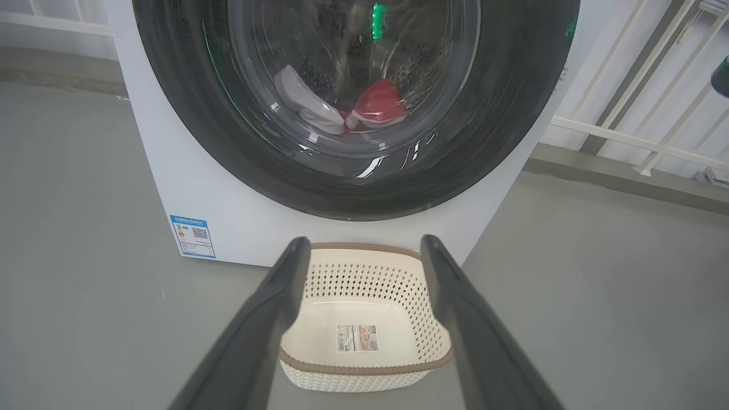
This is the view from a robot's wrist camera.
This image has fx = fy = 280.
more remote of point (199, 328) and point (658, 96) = Point (658, 96).
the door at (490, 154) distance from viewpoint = 14.9 inches.
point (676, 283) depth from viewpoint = 34.1 inches.
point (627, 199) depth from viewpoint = 49.5 inches.
